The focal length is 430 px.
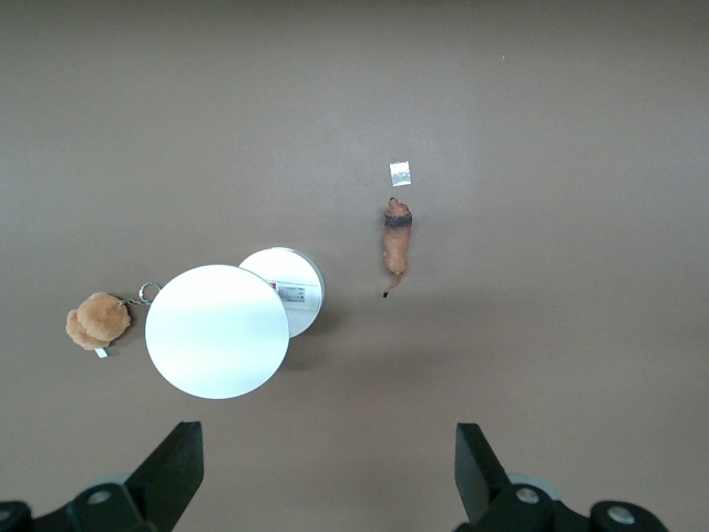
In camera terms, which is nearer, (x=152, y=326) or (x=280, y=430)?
(x=152, y=326)

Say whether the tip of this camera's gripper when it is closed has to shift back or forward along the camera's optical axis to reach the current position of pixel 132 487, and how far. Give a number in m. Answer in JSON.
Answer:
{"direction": "back", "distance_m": 0.051}

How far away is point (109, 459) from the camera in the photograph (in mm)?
612

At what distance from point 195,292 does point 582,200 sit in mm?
489

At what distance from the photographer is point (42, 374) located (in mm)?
598

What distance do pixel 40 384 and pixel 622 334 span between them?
81.2cm

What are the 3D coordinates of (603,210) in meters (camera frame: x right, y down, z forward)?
(0.323, -0.080, 0.562)

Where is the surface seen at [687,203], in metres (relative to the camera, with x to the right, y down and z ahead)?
(0.434, -0.089, 0.560)

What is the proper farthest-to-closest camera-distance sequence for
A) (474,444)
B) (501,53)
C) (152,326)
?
(501,53) > (152,326) > (474,444)

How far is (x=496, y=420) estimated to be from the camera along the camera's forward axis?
59.8 centimetres

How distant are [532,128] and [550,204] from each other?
4.00 inches

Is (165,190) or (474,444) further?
(165,190)

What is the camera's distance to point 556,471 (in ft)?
1.987

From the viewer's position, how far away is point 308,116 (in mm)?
553

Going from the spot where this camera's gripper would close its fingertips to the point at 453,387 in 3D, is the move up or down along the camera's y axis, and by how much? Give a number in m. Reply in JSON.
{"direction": "down", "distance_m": 0.099}

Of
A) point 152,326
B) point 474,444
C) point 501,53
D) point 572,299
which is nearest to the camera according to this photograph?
point 474,444

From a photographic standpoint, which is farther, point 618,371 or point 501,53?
point 618,371

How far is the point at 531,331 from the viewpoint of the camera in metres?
0.583

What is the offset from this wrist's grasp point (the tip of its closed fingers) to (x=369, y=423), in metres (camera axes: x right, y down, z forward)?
(0.026, 0.152, 0.437)

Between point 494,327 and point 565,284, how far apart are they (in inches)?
4.36

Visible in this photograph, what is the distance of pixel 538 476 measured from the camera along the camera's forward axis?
607 mm

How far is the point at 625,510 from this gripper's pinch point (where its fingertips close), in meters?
0.099

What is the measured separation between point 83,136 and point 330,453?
0.544 meters

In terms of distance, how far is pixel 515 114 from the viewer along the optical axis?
55.0 cm

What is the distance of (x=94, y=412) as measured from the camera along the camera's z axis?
0.604m

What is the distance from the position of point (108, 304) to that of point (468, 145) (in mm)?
512

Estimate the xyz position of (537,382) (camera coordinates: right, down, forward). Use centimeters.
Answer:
(24.9, 15.5, 59.1)
